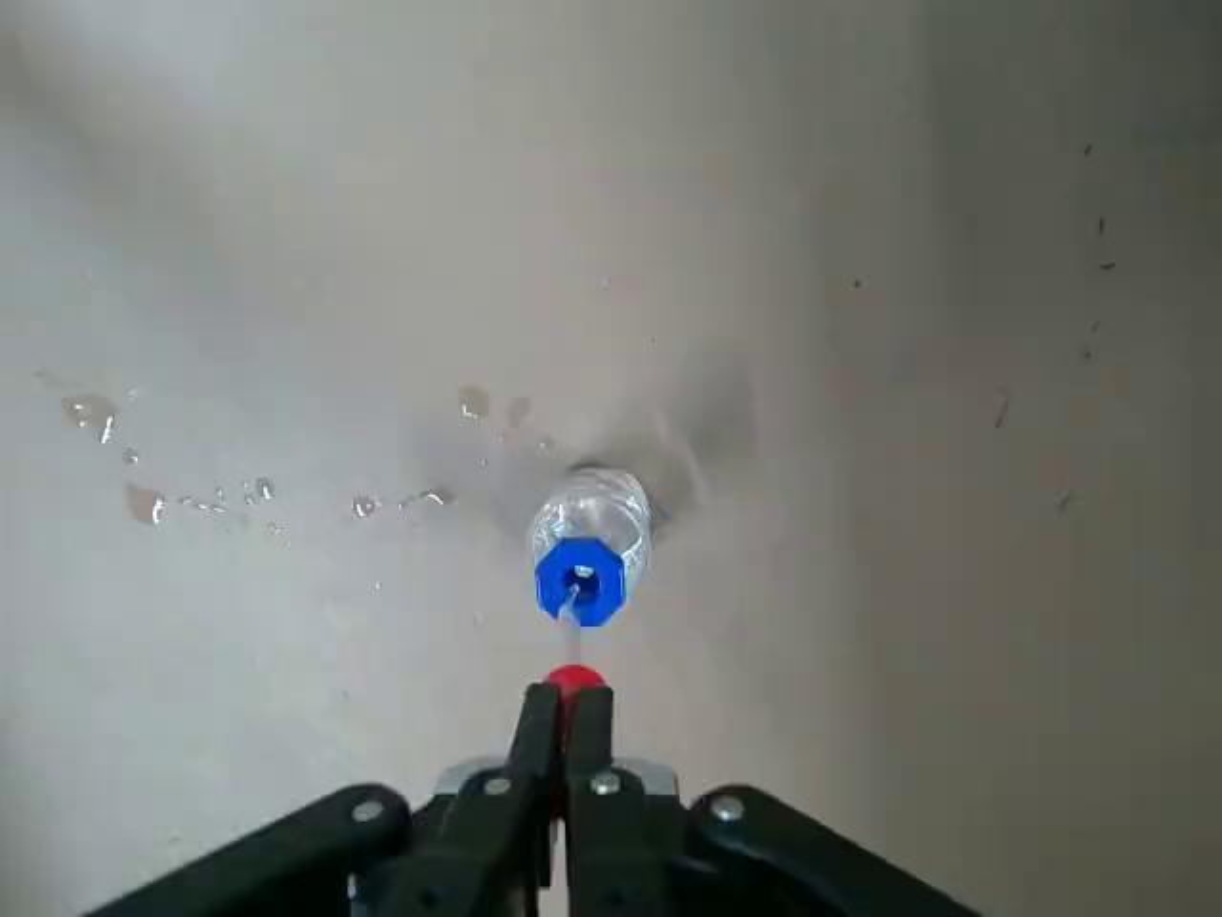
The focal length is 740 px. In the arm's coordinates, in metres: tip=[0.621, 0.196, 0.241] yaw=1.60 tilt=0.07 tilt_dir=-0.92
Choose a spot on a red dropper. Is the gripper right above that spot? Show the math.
Red dropper: pixel (569, 677)
Where the gripper would land: (614, 541)
Offset right in the picture ≈ 0.000 m
Offset up in the picture ≈ 0.011 m (measured in the arm's xy plane; from this camera angle, the point appears below the landing spot)
Picture right, in the arm's axes = (cos(yaw), sin(yaw)) = (cos(1.60), sin(1.60)) = (-0.029, 1.000)
Picture up, in the arm's axes = (-sin(yaw), cos(yaw)) = (-1.000, -0.029)
Move = offset right · picture right + offset up · picture up = 0.000 · (-0.029, 1.000) + 0.011 · (-1.000, -0.029) = (-0.011, 0.000) m
New position = tip + move = (0.621, 0.196) + (-0.011, 0.000) = (0.610, 0.196) m
Distance to move = √((-0.011)² + 0.000²) = 0.011 m
Lined up (within 0.02 m)? 0.011 < 0.02, so yes
